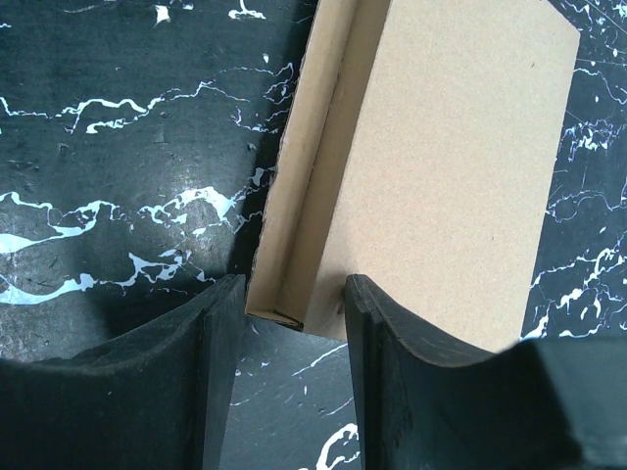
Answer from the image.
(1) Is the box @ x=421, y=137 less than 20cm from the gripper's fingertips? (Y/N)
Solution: Y
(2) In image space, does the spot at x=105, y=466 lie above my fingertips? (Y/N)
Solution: N
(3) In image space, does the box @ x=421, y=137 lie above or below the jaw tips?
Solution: above
